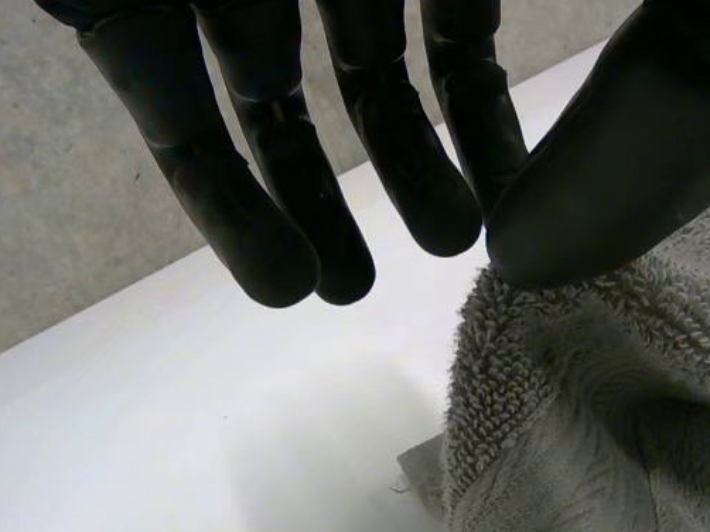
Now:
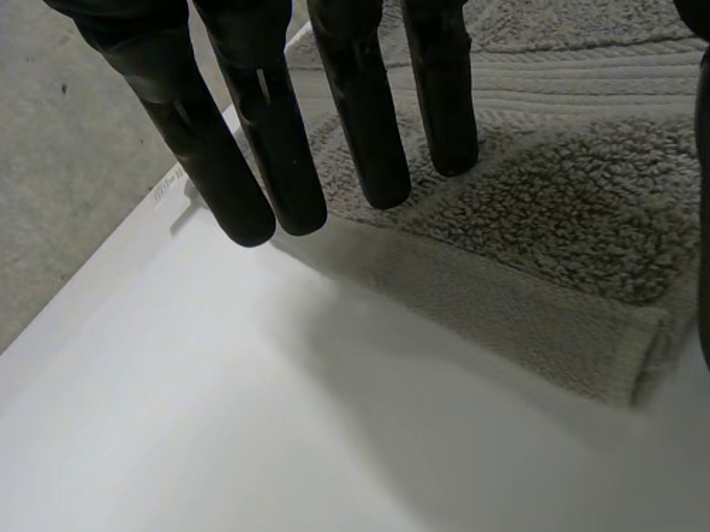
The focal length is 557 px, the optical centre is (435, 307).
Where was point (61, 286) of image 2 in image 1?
[72, 314]
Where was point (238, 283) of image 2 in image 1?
[188, 393]
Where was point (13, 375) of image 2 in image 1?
[8, 379]
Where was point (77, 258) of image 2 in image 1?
[93, 296]
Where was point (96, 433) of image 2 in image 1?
[56, 460]
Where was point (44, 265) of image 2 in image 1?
[66, 294]
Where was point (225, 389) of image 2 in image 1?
[148, 468]
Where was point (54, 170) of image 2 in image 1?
[105, 229]
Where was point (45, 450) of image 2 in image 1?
[15, 457]
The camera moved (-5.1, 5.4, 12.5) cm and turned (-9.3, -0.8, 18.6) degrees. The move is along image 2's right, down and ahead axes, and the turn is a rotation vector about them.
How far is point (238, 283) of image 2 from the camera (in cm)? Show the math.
Match in image 1: (188, 393)
Lens distortion: small
With the camera's turn undone = (188, 393) rotated by (9.3, 0.8, -18.6) degrees = (227, 374)
Shift in y = 374 − 283 = 91 px
Pixels from centre = 374 − 307 = 67 px
Depth = (focal length × move down − pixels from centre × move ahead) ÷ shift = (557 × 5.4 − 67 × 12.5) ÷ 91 = (3007.8 − 837.5) ÷ 91 = 2170.3 ÷ 91 = 23.8 cm
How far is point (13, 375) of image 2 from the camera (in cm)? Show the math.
Match in image 1: (8, 379)
Lens distortion: small
With the camera's turn undone = (8, 379) rotated by (9.3, 0.8, -18.6) degrees = (60, 416)
Shift in x = 60 − 13 = 47 px
Pixels from centre = 60 − 435 = -375 px
Depth = (focal length × move right − pixels from centre × move ahead) ÷ shift = (557 × (-5.1) − (-375) × 12.5) ÷ 47 = (-2840.7 − (-4687.5)) ÷ 47 = 1846.8 ÷ 47 = 39.3 cm
